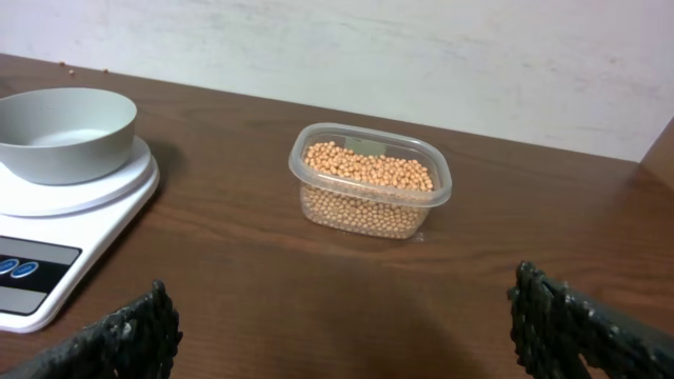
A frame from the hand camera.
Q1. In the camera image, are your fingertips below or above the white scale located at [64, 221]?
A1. Below

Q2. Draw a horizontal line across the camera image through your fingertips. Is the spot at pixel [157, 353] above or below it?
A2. Below

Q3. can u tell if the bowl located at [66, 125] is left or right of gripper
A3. Left

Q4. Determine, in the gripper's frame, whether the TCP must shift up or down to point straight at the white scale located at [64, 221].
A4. Down

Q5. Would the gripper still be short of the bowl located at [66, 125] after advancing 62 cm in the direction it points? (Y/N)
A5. N

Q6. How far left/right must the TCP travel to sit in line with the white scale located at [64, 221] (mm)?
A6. Left by 225 mm

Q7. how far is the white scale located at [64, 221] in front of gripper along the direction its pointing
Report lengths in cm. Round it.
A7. About 17 cm

